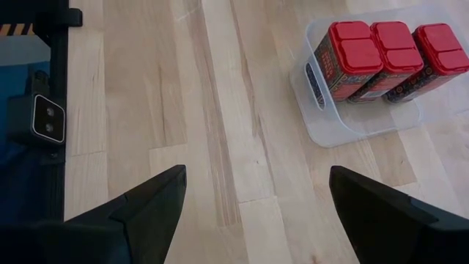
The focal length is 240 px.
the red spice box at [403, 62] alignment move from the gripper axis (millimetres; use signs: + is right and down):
[167, -37]
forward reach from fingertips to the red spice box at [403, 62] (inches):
6.4
